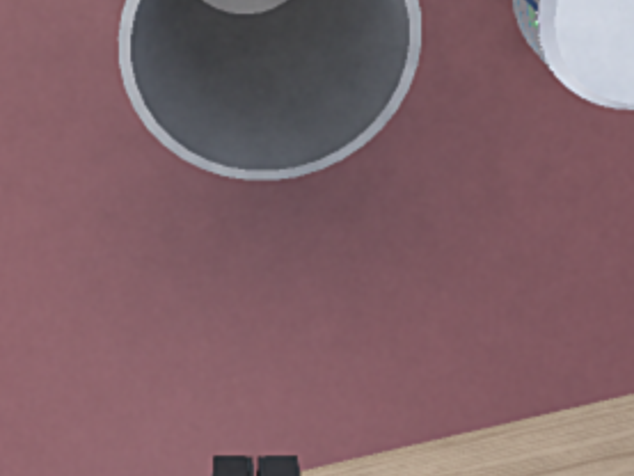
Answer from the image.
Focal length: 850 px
depth from camera for pixel (461, 133)
Answer in centimetres. Answer in JSON.
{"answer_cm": 34.8}
When you look at this picture and think about how far things are from the camera, which would you say is nearer, pixel (527, 234) or the cup at (268, 28)? Answer in JSON.
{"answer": "cup at (268, 28)"}
Check whether the distance from the camera to pixel (566, 209) is below 28 cm. Answer in JSON.
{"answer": false}
